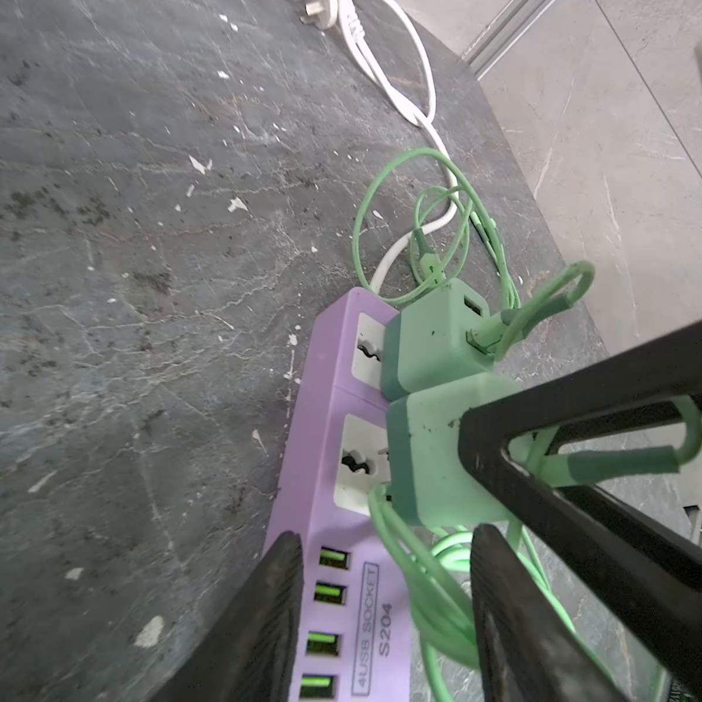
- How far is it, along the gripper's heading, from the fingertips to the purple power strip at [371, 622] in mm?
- 16 millimeters.
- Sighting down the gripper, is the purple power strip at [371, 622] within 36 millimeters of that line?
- No.
